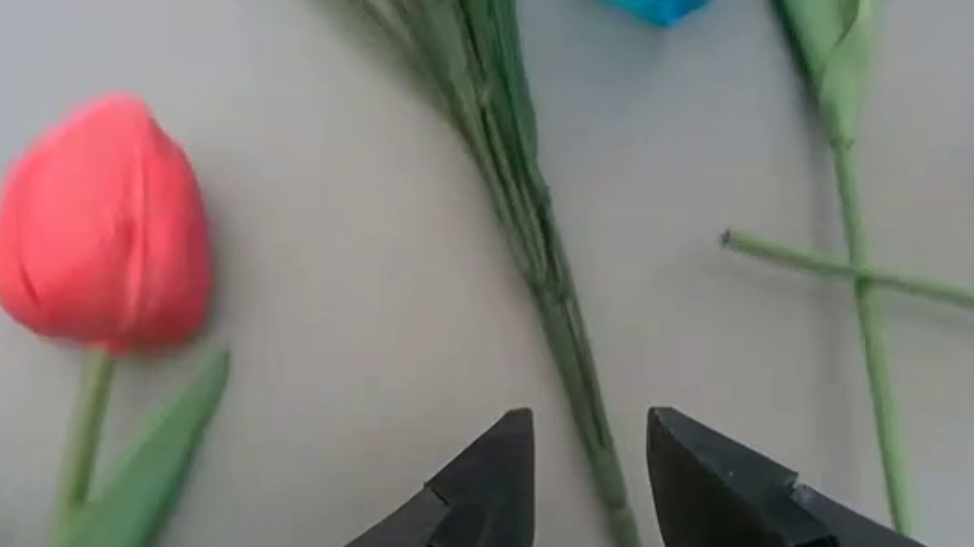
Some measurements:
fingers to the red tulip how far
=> 9 centimetres.
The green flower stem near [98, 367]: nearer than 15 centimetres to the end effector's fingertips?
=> Yes.
